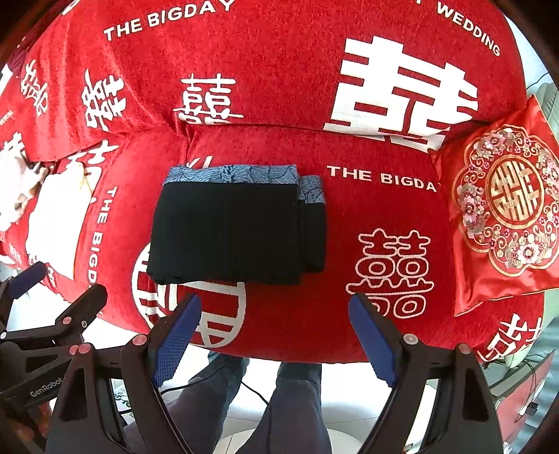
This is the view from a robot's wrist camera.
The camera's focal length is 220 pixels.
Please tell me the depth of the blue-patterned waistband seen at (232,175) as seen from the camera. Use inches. ~14.1 inches
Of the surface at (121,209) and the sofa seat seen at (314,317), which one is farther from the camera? the surface at (121,209)
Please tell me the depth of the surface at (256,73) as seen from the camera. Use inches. ~13.5 inches
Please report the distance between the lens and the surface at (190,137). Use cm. ~49.9 centimetres
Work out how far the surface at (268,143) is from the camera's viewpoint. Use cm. ~45.8 centimetres
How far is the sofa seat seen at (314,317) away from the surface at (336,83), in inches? ~18.0 inches
